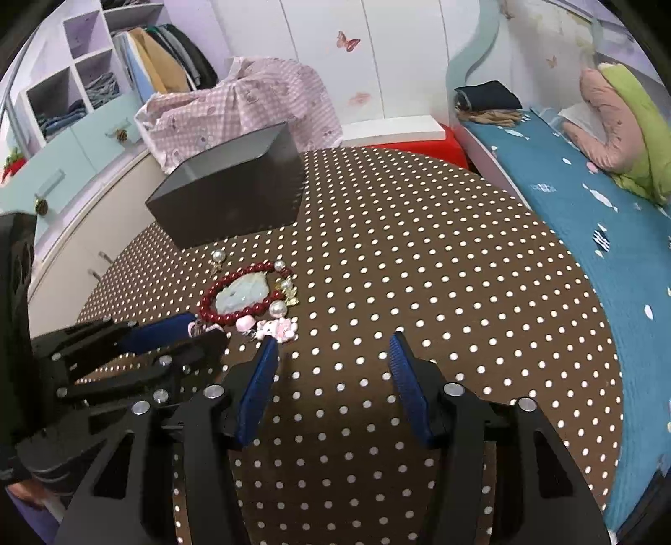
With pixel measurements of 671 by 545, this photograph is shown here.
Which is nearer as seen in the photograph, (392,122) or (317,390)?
(317,390)

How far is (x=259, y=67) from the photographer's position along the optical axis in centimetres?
89.6

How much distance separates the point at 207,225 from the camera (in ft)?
0.727

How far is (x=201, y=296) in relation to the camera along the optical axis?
19.2cm

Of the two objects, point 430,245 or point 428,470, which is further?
point 430,245

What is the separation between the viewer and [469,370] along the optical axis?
110 millimetres

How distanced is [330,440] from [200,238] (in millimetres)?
217

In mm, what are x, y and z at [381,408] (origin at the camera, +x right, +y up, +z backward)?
(24, -61, -111)

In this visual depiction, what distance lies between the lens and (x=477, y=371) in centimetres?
10.8

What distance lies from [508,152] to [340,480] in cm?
108.8

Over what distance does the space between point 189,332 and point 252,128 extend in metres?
0.699

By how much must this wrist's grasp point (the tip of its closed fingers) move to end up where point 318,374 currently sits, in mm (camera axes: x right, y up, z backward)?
(-7, -13, -1)

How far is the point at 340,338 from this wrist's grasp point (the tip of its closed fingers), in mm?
13

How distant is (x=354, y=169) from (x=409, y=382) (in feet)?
0.755

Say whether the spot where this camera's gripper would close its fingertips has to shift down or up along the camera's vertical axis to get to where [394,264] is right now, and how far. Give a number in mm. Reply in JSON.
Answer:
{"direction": "up", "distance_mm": 46}

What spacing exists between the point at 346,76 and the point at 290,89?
18.15 inches

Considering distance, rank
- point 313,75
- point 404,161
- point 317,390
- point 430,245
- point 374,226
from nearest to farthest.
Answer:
1. point 317,390
2. point 430,245
3. point 374,226
4. point 404,161
5. point 313,75

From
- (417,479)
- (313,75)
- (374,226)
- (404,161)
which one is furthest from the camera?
(313,75)

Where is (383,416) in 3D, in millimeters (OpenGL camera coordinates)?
(25, -64, -108)

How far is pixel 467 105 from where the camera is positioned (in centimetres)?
88.4

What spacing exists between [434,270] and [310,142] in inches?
41.78

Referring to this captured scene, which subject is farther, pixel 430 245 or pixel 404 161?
pixel 404 161

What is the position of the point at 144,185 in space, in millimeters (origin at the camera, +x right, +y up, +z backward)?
(-689, 349, -730)

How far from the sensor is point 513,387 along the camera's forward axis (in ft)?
0.315

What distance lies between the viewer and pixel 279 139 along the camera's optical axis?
0.199 metres

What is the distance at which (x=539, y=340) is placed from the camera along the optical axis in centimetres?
10.5

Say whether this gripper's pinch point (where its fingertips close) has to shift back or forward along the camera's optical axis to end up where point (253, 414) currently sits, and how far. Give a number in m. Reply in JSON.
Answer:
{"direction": "back", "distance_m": 0.053}
